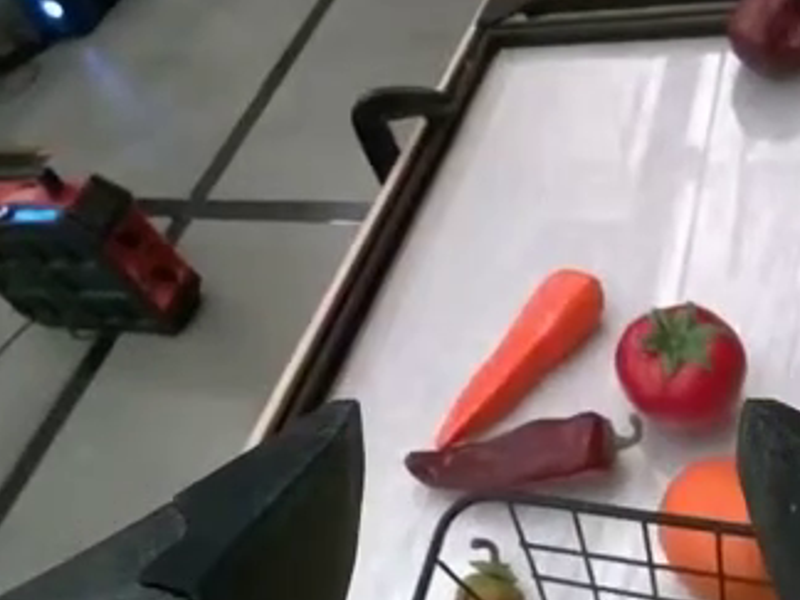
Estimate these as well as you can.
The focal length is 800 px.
### What left/right and up/down correction puts the orange dead ahead of the jaws? [cm]
right by 9.3 cm, down by 15.5 cm

### Is the tool tip left of the red tomato at pixel 680,359? Answer yes or no.
yes

### How much more forward travel do the fingers need to be level with the red pepper at pixel 549,450? [cm]
29.3 cm

### Advance the TCP 50 cm along its approach direction: would it remain short of the orange? Answer yes or no.
no

### Please tell me the depth of the red tomato at pixel 680,359 as seen from the camera. [cm]
42.5 cm

